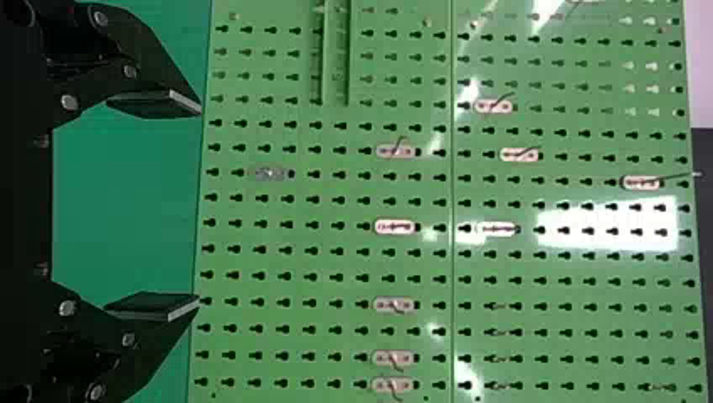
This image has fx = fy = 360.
How far is the surface at [369, 101] from me, looking through this camera? Tell me briefly.
From the viewpoint of this photo, the surface at [369, 101] is 79.4 cm away.
Verify: the surface at [712, 239] has smaller depth from the camera than the surface at [574, 79]. (yes/no)
no
Where along the depth axis is the surface at [184, 32], counting from the camera? Tell me briefly.
Relative to the camera, the surface at [184, 32] sits at a depth of 77.8 cm.
